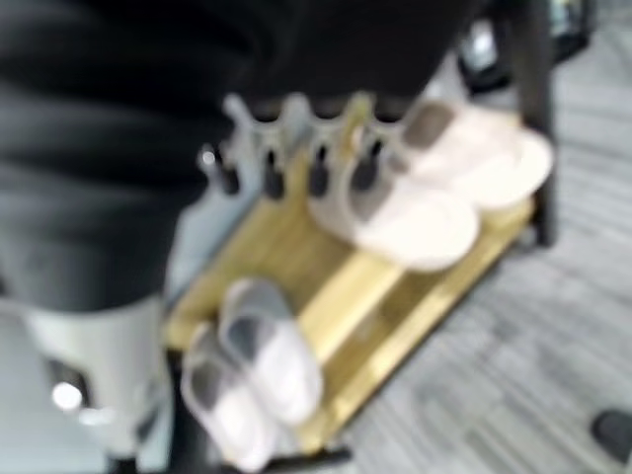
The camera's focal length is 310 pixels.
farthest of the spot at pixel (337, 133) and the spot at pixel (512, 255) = spot at pixel (512, 255)
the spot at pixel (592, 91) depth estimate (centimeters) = 62.6
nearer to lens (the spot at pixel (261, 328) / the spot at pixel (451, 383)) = spot at pixel (261, 328)
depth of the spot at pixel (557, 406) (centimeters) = 43.5
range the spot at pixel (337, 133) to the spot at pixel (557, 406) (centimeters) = 52.6
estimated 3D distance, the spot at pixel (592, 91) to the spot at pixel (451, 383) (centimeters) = 65.2
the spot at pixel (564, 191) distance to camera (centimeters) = 56.0
